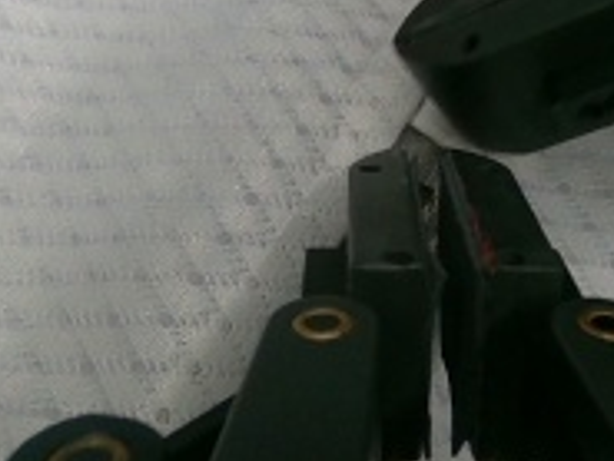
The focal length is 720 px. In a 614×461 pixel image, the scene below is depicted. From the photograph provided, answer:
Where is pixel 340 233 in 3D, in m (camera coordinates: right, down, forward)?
(0.005, 0.000, 0.113)

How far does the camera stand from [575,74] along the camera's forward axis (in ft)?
0.29

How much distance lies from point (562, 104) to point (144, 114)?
66mm

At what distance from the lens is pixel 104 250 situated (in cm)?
11.1

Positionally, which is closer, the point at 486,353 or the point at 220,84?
the point at 486,353

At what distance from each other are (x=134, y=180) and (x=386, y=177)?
0.147 feet

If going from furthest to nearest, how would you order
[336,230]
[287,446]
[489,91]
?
1. [336,230]
2. [489,91]
3. [287,446]

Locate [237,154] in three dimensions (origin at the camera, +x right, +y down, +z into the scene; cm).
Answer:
(-1.1, -1.2, 11.6)

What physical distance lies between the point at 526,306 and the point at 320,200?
53mm

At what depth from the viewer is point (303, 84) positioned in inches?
4.76

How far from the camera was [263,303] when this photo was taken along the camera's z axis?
4.30 inches

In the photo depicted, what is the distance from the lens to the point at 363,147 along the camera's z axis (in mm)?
117

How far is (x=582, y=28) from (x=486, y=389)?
0.143 ft

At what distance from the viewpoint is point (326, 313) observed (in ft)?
0.21

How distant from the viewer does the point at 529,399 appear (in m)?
0.07

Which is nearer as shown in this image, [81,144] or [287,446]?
[287,446]

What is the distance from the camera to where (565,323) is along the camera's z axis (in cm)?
6.2

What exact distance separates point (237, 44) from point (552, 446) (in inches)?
3.31

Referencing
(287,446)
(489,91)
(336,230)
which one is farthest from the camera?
(336,230)

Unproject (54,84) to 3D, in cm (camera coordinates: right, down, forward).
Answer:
(-4.1, -2.4, 11.8)

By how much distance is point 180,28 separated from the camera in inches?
4.86

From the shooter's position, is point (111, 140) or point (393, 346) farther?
point (111, 140)
